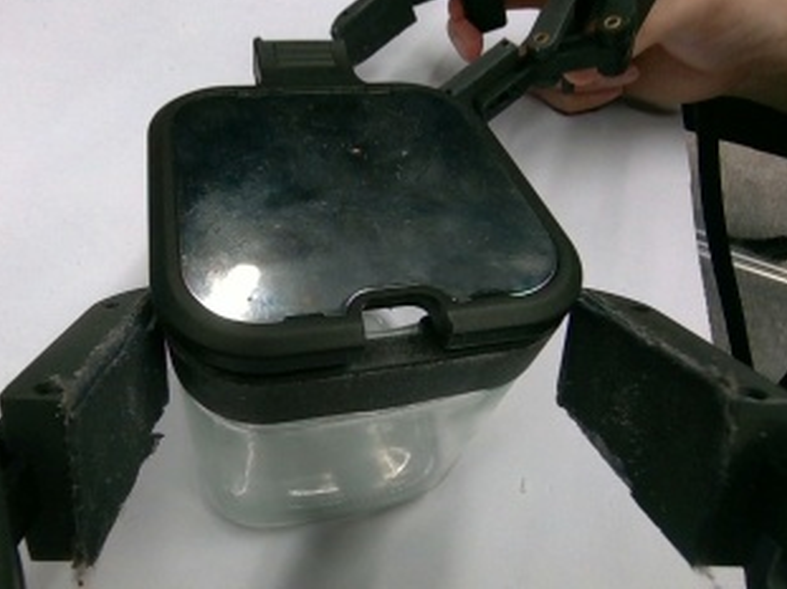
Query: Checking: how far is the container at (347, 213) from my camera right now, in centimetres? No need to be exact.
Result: about 10 cm
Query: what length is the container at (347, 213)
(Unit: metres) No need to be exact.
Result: about 0.12 m
